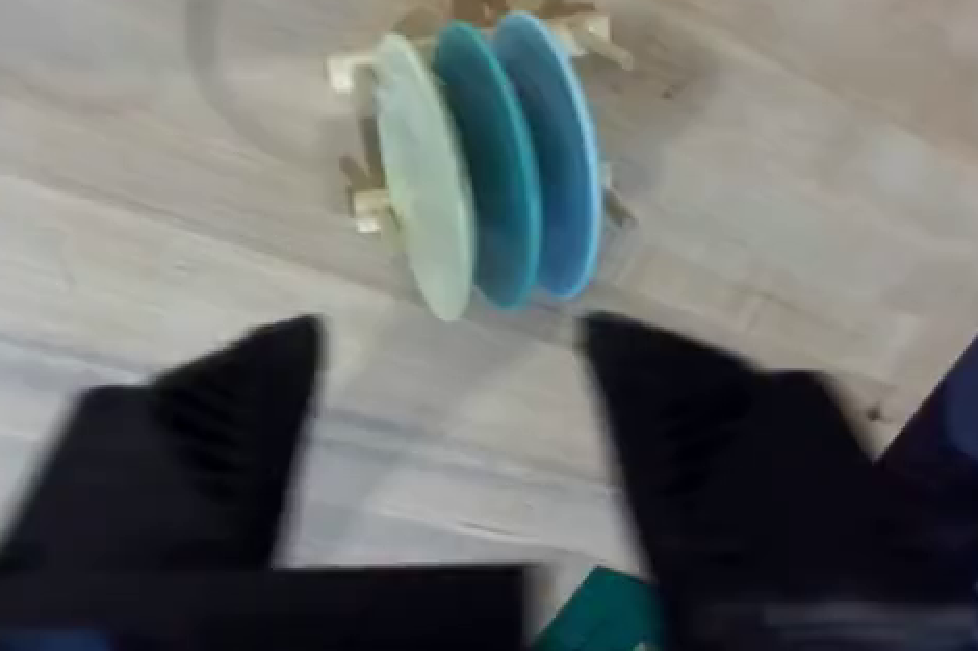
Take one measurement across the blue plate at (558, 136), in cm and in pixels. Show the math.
True size ≈ 10.3 cm
Edges: (528, 15), (582, 289)
Apparent size = √((582 − 528)² + (289 − 15)²) = 279 px
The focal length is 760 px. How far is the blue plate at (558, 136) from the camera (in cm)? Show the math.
Distance from the camera = focal length × true size / apparent size = 760 × 10.3 / 279 = 28.1 cm
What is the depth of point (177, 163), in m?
0.349
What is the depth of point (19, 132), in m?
0.331
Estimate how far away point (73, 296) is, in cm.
37.0
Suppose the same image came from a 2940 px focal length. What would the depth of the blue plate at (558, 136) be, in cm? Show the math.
Distance from the camera = focal length × true size / apparent size = 2940 × 10.3 / 279 = 108.5 cm
